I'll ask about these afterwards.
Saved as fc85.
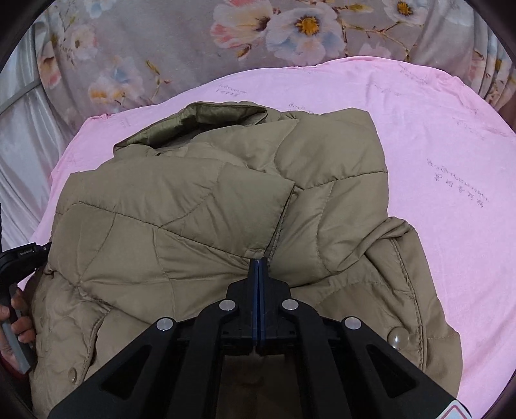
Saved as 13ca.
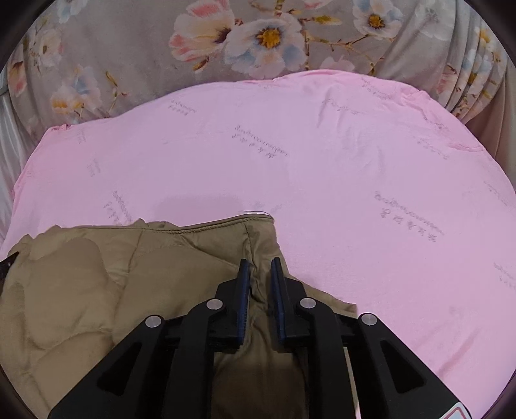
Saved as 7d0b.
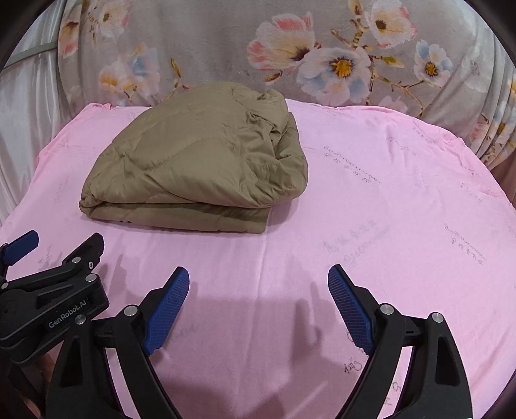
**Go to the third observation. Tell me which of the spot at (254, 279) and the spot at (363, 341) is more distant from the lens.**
spot at (254, 279)

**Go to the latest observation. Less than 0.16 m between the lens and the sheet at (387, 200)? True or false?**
False

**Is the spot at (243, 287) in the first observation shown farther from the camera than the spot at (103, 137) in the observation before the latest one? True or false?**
False

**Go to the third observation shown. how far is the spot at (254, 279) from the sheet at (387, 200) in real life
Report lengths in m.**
0.196

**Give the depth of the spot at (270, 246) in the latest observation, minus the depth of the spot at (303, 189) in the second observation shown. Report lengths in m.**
-0.042

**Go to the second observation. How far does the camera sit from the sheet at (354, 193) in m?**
0.202

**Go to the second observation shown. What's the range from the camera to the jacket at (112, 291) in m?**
0.137

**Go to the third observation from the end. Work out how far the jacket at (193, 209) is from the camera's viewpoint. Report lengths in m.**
0.131

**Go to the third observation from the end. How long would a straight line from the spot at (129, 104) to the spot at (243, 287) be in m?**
0.760

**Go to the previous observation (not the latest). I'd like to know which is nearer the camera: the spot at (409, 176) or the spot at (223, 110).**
spot at (409, 176)

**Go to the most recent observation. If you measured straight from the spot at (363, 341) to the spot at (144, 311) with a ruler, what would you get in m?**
0.092

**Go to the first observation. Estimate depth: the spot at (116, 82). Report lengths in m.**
0.425

